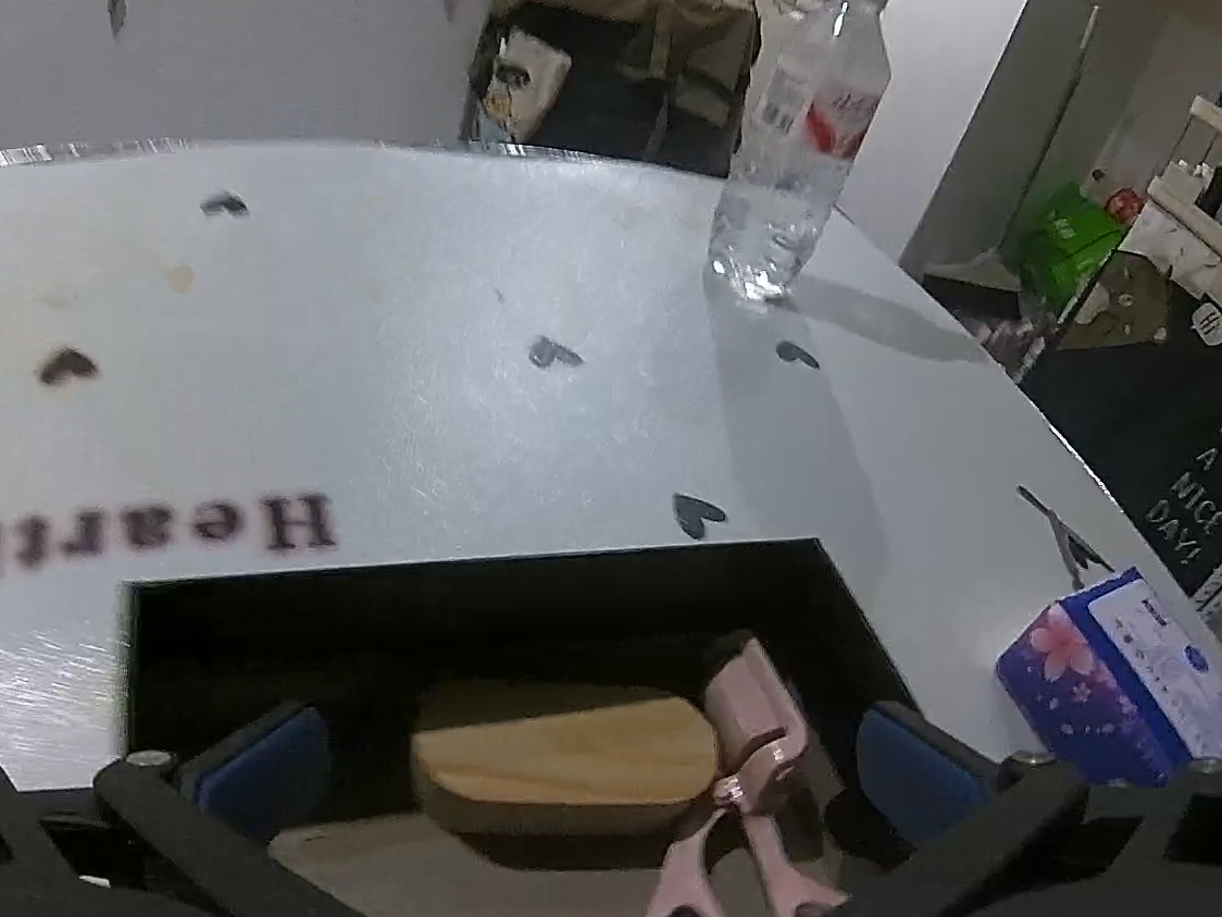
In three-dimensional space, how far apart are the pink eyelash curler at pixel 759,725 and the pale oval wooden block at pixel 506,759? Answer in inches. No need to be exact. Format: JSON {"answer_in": 3}
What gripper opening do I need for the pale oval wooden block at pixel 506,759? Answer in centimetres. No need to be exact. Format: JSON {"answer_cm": 4}
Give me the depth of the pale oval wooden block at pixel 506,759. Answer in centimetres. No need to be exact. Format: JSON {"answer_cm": 21}
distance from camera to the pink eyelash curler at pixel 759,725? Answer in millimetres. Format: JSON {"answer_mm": 229}
